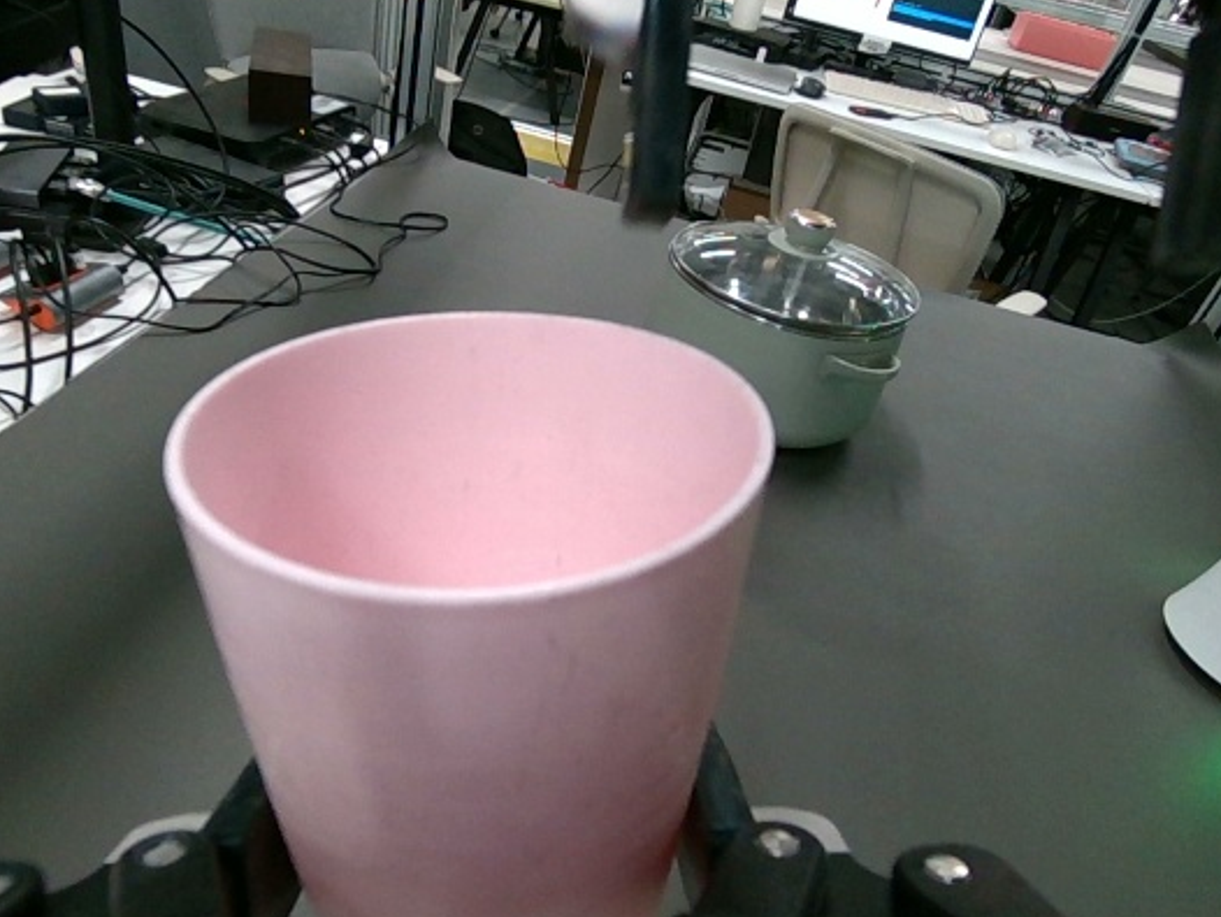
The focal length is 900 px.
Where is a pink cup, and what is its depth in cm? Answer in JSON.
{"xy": [467, 528], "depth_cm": 14.5}
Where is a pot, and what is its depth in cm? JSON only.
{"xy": [804, 309], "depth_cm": 77.1}
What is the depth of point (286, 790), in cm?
10.2
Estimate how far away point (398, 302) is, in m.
0.954
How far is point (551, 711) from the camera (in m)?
0.084
